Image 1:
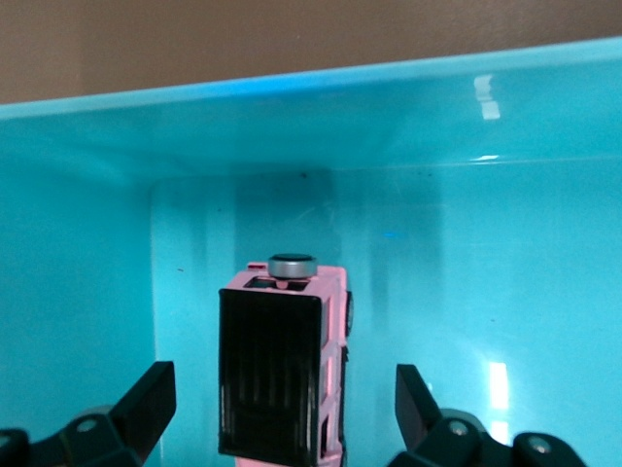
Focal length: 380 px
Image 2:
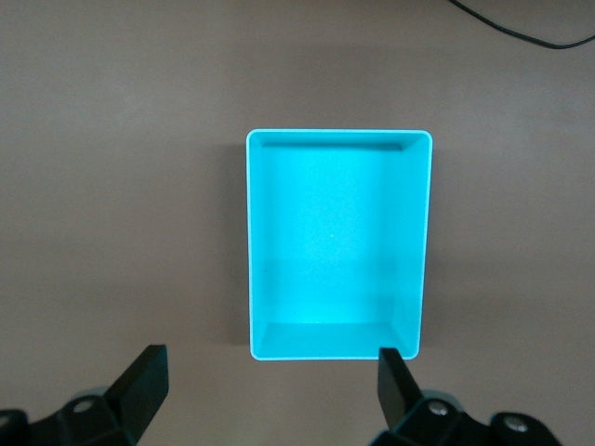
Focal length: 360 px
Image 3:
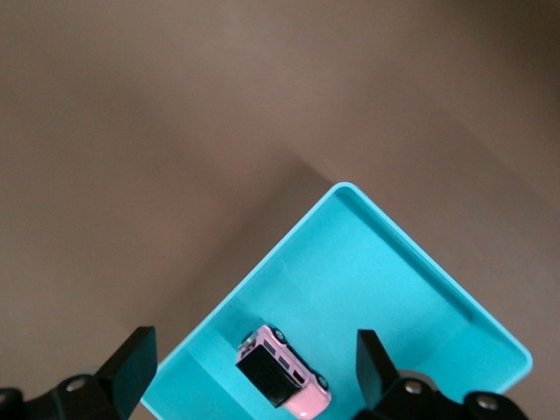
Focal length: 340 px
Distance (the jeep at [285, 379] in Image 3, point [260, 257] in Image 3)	143mm
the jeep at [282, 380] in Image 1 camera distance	145mm
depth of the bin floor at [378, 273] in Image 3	405mm
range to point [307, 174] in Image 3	409mm
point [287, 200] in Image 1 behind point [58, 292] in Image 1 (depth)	34mm
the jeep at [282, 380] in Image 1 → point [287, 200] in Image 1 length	89mm
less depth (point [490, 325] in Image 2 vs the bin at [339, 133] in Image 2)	The bin at [339, 133] in Image 2
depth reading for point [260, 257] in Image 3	428mm
